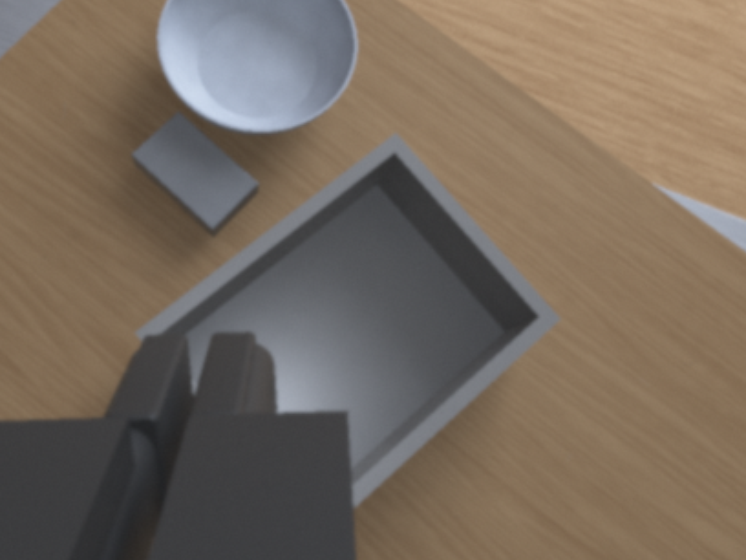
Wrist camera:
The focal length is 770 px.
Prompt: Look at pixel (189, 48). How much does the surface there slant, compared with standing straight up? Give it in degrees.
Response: ~50 deg

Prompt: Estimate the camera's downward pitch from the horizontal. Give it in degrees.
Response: ~75 deg

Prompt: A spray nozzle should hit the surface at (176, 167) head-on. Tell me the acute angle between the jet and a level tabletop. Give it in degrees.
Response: ~90 deg

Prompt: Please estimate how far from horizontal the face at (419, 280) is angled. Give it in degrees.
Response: ~0 deg

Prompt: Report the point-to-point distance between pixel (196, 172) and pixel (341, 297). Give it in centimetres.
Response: ~10 cm

